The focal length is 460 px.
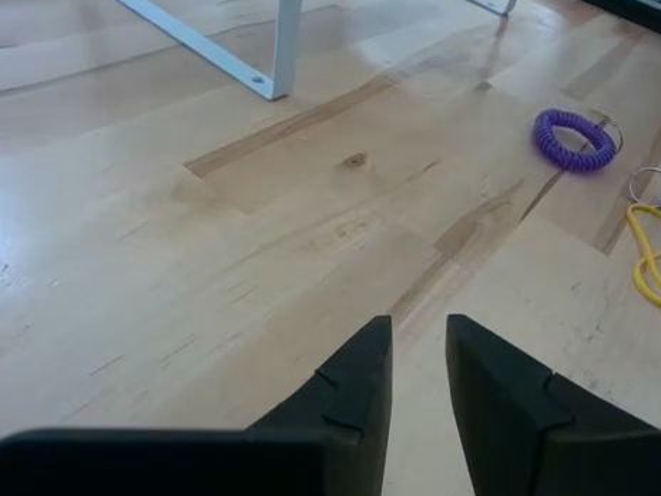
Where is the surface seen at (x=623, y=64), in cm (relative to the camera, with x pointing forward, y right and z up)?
(39.7, 27.0, 16.9)

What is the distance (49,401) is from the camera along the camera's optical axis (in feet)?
0.454

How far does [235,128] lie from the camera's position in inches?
9.53

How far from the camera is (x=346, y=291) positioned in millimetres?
179

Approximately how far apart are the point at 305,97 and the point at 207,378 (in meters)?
0.181

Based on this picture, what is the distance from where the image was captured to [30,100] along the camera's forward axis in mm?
235

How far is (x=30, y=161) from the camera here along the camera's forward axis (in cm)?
20.5

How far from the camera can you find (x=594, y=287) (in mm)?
197

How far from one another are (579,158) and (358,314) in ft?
0.582

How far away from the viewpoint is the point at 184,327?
160 mm

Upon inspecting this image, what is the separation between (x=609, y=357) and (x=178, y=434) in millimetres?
184

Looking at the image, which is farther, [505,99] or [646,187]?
[505,99]

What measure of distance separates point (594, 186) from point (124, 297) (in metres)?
0.245

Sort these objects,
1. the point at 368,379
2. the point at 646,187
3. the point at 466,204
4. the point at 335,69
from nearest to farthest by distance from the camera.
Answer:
the point at 368,379 → the point at 466,204 → the point at 646,187 → the point at 335,69

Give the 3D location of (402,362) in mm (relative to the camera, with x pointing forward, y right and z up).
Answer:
(160, 25, -40)

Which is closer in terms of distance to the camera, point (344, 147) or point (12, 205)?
point (12, 205)

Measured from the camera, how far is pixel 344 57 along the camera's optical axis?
0.318 m
